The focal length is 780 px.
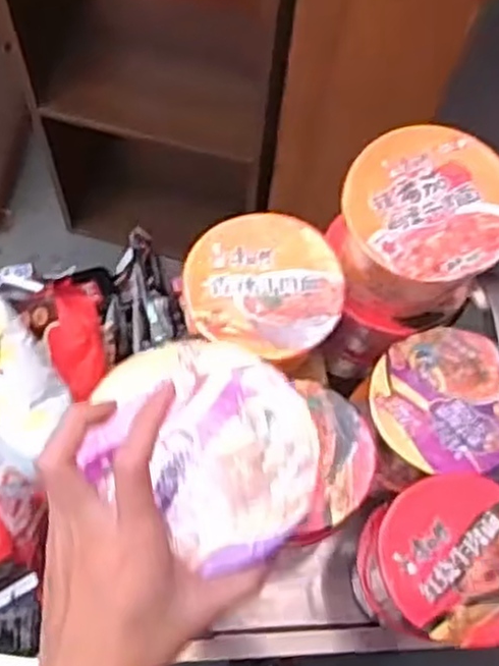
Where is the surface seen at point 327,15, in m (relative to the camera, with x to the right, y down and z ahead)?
(0.087, -0.365, 0.953)

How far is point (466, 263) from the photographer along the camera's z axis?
0.595m

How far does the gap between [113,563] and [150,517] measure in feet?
0.091

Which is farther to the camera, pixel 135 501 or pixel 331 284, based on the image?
pixel 331 284

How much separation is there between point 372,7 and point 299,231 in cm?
38.7

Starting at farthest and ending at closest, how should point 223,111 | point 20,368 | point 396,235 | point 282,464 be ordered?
point 223,111
point 396,235
point 20,368
point 282,464

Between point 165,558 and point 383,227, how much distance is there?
0.339 meters

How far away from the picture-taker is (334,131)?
110.0 centimetres

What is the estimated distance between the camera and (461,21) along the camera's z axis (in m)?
0.874

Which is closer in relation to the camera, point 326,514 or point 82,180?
point 326,514

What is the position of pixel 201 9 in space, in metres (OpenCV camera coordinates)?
(-0.088, -0.551, 1.394)

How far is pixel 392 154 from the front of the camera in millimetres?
630

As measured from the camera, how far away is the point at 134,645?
1.167ft

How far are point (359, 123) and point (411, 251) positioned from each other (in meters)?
0.509

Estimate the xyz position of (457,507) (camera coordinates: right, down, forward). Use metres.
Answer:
(0.164, 0.141, 0.622)

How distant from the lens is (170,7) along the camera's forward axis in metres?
1.387

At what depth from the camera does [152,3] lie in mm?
1378

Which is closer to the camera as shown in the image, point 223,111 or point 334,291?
point 334,291

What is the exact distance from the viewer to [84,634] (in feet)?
1.163

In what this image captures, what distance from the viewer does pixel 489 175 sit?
2.054ft

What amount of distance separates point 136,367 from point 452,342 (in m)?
0.342

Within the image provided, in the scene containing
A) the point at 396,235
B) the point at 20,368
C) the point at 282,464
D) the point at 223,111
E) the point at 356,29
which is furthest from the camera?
the point at 223,111

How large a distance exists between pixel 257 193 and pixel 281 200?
0.270 ft
